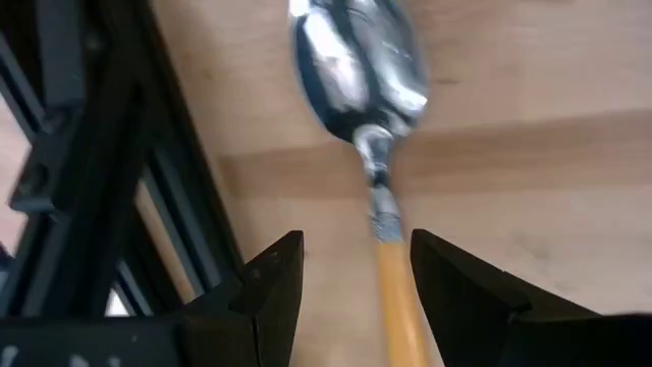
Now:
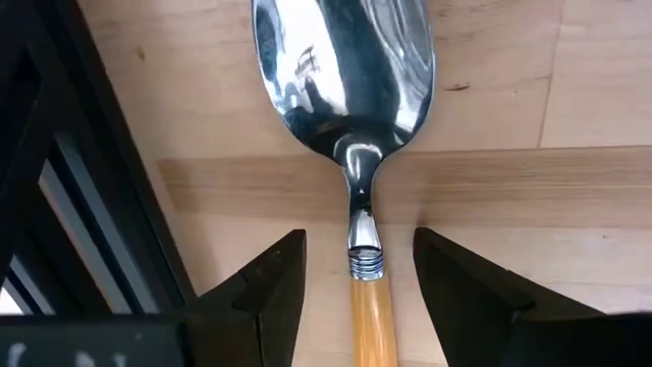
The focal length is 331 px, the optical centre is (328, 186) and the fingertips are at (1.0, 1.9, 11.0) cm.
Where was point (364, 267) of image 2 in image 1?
[387, 232]
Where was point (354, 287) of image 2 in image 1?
[378, 250]
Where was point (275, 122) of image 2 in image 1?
[309, 118]
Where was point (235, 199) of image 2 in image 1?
[278, 184]
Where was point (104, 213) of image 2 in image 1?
[186, 204]
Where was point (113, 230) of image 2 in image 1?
[191, 218]
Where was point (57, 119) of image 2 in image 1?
[154, 127]
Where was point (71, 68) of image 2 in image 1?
[163, 91]
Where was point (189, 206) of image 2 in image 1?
[241, 193]
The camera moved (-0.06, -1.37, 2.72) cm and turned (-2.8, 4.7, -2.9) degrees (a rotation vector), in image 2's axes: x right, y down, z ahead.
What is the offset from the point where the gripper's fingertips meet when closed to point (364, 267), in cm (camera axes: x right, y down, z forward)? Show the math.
In image 1: (387, 232)
Lens distortion: small
Corrected for the turn = (387, 232) rotated by (2.8, -4.7, 2.9) degrees = (357, 217)
Disparity in y = 217 − 267 = -50 px
Pixels from centre = 217 − 186 = 31 px
Depth = (focal length × move down − pixels from centre × move ahead) / disparity = (331 × (-1.37) − 31 × 2.72) / (-50) = (-453.47 − 84.32) / (-50) = -537.79 / (-50) = 10.8 cm
Right of the camera = (x − centre x) × depth / focal length = (364 − 328) × 10.8 / 331 = 1.2 cm
Down from the camera = (y − centre y) × depth / focal length = (267 − 186) × 10.8 / 331 = 2.6 cm
From the fingertips = (right, down, depth) − fingertips = (1.2, 2.6, 10.8) − (1.0, 1.9, 11.0) = (0.2, 0.7, -0.2) cm
Between the fingers? yes
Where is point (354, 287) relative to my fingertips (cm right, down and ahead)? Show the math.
In image 1: (378, 250)
Lens distortion: small
Corrected for the turn = (378, 250) rotated by (2.8, -4.7, 2.9) degrees = (347, 235)
Disparity in y = 235 − 287 = -52 px
Pixels from centre = 235 − 186 = 49 px
Depth = (focal length × move down − pixels from centre × move ahead) / disparity = (331 × (-1.37) − 49 × 2.72) / (-52) = (-453.47 − 133.28) / (-52) = -586.75 / (-52) = 11.3 cm
Right of the camera = (x − centre x) × depth / focal length = (354 − 328) × 11.3 / 331 = 0.9 cm
Down from the camera = (y − centre y) × depth / focal length = (287 − 186) × 11.3 / 331 = 3.4 cm
From the fingertips = (right, down, depth) − fingertips = (0.9, 3.4, 11.3) − (1.0, 1.9, 11.0) = (-0.1, 1.5, 0.3) cm
Between the fingers? maybe
